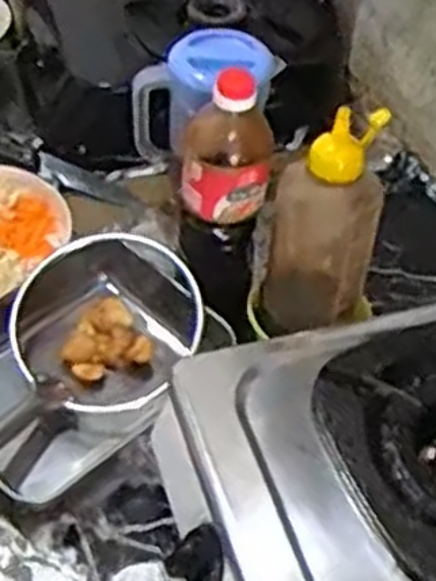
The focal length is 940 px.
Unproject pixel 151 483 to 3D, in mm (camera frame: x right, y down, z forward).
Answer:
(-56, 162, 800)

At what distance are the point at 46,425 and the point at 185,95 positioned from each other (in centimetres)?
32.7

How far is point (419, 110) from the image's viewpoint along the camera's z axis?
41.44 inches

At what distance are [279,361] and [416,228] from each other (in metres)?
0.36

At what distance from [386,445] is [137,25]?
1.849 ft

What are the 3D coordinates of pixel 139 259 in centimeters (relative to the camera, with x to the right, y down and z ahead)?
(-7.7, -3.0, 91.2)

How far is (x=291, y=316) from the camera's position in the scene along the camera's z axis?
832 millimetres

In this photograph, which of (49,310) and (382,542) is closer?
(382,542)

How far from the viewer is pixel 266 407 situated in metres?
0.70

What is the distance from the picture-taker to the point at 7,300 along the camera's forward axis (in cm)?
84.2

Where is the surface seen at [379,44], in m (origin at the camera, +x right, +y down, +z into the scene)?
(0.188, -0.287, 1.085)

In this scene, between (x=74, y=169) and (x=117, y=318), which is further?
(x=74, y=169)

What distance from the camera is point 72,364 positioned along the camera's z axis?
33.63 inches

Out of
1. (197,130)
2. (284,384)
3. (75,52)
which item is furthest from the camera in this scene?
(75,52)

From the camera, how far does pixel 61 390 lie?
801mm

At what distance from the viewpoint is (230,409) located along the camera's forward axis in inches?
27.96

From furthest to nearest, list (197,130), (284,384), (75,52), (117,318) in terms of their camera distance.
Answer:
1. (75,52)
2. (117,318)
3. (197,130)
4. (284,384)

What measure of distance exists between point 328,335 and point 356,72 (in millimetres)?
491

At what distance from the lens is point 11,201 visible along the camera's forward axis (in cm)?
93.2

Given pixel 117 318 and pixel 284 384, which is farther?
pixel 117 318

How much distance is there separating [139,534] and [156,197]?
37.8cm

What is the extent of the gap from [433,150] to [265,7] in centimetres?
24.7

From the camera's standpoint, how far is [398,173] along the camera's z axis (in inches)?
41.68
